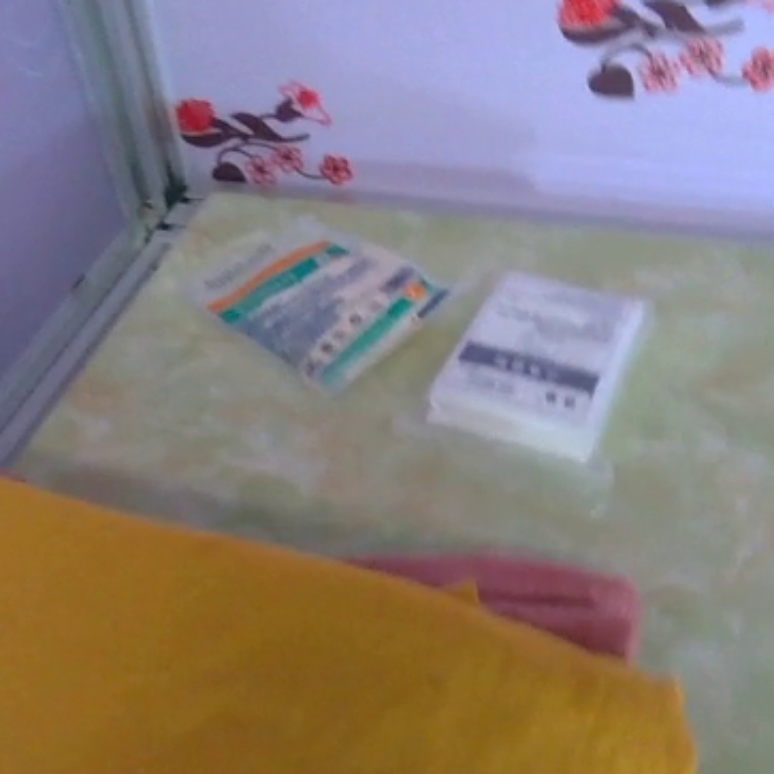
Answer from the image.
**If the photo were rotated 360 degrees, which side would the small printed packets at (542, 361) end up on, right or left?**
Right.

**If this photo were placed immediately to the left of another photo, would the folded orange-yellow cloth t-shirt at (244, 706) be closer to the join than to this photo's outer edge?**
No.

